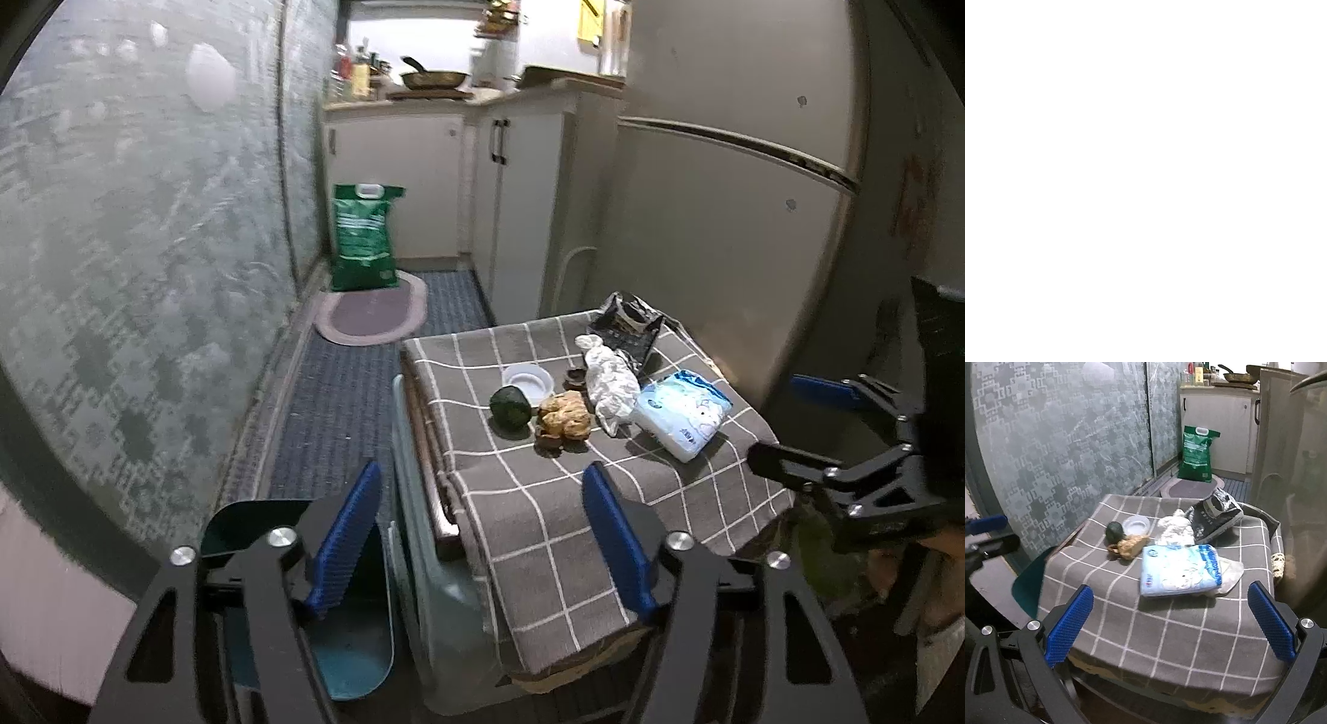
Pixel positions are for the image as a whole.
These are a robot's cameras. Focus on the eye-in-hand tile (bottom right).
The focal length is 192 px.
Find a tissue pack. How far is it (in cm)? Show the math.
Position in the image: (1179, 568)
Endpoints: (1141, 570), (1221, 570)
Size in pixels = 1221 - 1141 = 80 px
Physical size ~ 7.4 cm
Distance = focal length * physical size / size in pixels = 192 * 7.4 / 80 = 17.8 cm
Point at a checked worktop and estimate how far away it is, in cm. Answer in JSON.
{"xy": [1170, 646], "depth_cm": 15.0}
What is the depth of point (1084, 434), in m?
0.618
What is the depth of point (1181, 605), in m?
0.167
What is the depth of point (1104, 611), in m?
0.174
